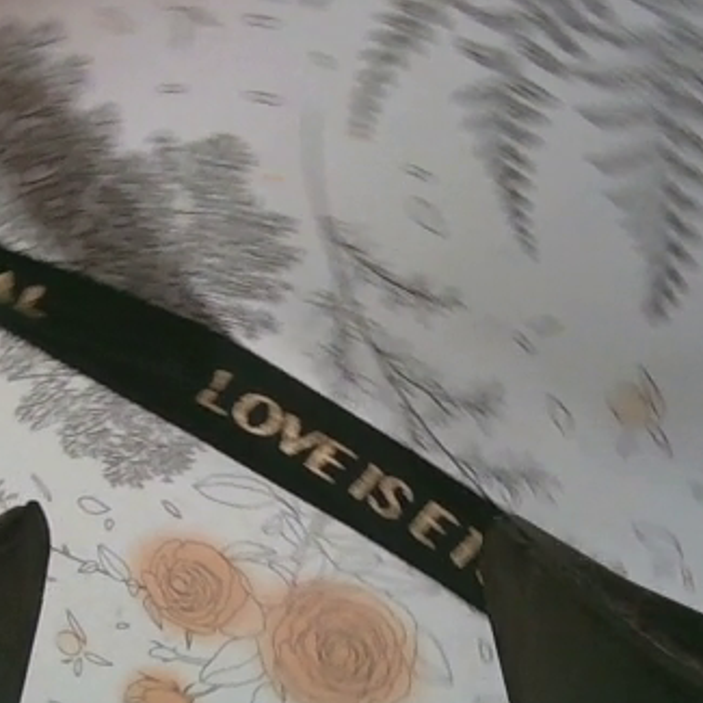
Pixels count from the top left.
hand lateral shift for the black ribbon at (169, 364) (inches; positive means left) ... 0.9
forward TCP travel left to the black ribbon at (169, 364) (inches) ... 2.3
